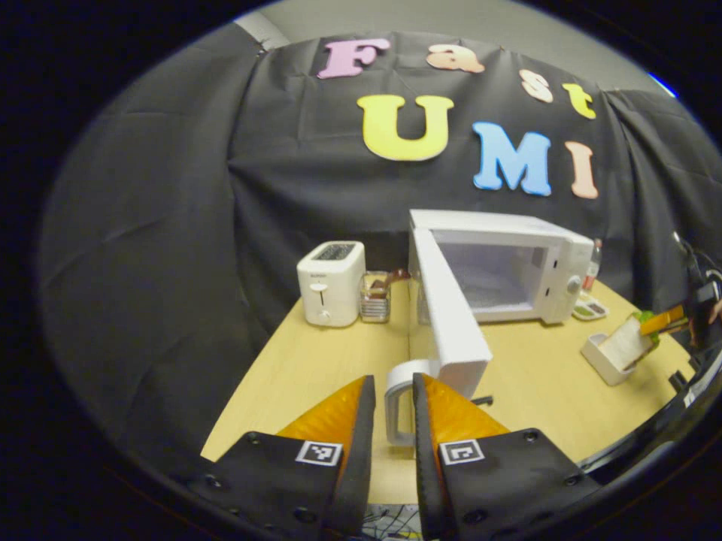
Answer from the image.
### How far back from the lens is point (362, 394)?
10.9 centimeters.

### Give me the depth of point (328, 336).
54.3 centimeters.

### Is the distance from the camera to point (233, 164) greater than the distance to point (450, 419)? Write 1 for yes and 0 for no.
1

